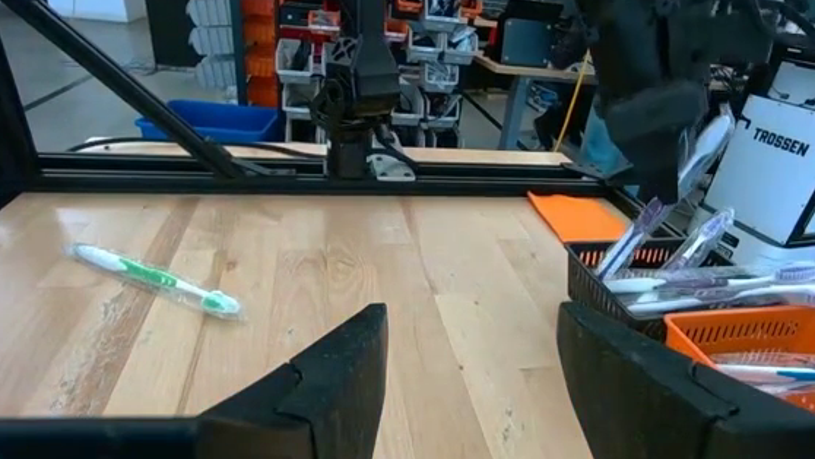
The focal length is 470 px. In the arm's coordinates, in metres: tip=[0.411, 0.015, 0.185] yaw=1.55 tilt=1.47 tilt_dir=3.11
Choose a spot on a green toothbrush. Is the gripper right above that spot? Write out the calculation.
Green toothbrush: pixel (216, 303)
Going straight down, the gripper lands: below the picture
Offset right in the picture ~ -0.165 m
Offset up in the picture ~ 0.223 m
Picture right, in the arm's axes = (cos(yaw), sin(yaw)) = (cos(1.55), sin(1.55)) = (0.021, 1.000)
Picture up, in the arm's axes = (-sin(yaw), cos(yaw)) = (-1.000, 0.021)
Move = offset right * picture right + offset up * picture up = -0.165 * (0.021, 1.000) + 0.223 * (-1.000, 0.021) = (-0.226, -0.160) m
New position = tip + move = (0.411, 0.015) + (-0.226, -0.160) = (0.185, -0.145) m
Distance to move = sqrt((-0.226)**2 + (-0.160)**2) = 0.277 m
Lined up (within 0.02 m)? 0.277 >= 0.02, so no
